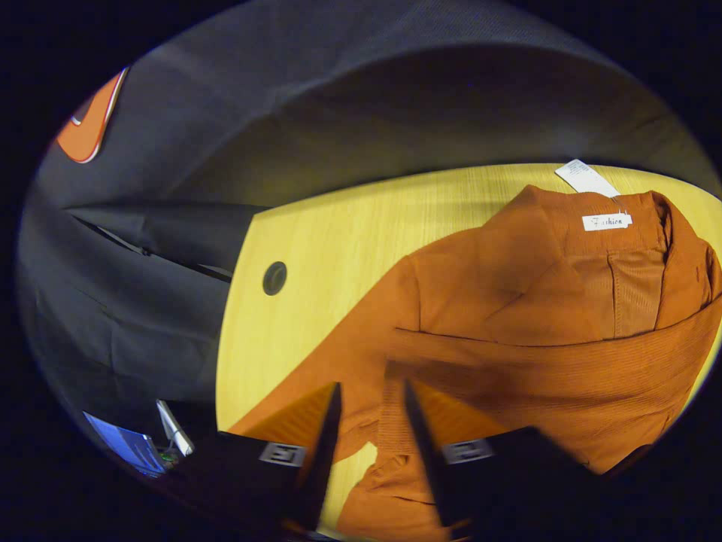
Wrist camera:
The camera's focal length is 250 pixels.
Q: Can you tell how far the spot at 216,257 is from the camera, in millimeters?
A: That's 564 mm.
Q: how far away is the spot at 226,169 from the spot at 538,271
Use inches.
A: Approximately 12.9 in.
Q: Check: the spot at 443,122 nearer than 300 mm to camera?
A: Yes
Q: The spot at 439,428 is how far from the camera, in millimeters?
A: The depth is 76 mm.
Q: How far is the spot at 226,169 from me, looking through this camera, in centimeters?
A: It's roughly 22.0 cm from the lens.
